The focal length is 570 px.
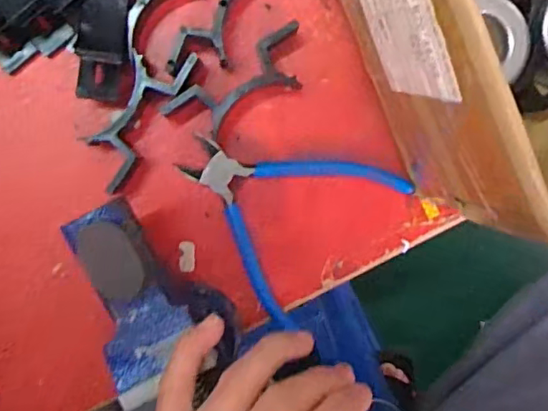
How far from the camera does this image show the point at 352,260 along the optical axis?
392mm

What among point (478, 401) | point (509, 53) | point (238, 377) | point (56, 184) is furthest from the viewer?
point (478, 401)

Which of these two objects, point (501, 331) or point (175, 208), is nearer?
point (175, 208)

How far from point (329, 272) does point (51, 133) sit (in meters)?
0.207

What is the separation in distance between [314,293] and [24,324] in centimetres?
19.5

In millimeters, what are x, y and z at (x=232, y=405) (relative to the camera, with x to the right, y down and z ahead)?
(-19, 94, 267)

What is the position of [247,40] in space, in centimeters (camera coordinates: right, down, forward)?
(-1.7, -10.9, 37.5)

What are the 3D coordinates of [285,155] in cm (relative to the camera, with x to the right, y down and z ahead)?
(0.8, -3.5, 39.1)

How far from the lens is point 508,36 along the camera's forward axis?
1.112ft

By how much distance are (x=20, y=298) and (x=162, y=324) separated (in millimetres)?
136

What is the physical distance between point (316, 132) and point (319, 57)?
0.050m

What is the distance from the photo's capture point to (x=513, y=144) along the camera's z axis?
0.206 meters

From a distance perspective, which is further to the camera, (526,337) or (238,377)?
(526,337)

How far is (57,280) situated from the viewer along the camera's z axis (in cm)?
37.8

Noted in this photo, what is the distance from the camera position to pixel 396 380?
0.999 m

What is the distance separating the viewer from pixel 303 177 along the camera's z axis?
38.2 centimetres

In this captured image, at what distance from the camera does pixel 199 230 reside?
0.383 m

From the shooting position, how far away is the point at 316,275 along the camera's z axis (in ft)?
1.275

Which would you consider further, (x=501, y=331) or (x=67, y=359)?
(x=501, y=331)

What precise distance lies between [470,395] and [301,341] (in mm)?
423

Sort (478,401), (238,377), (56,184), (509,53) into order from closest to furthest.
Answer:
1. (238,377)
2. (509,53)
3. (56,184)
4. (478,401)

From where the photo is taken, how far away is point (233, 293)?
0.386 metres
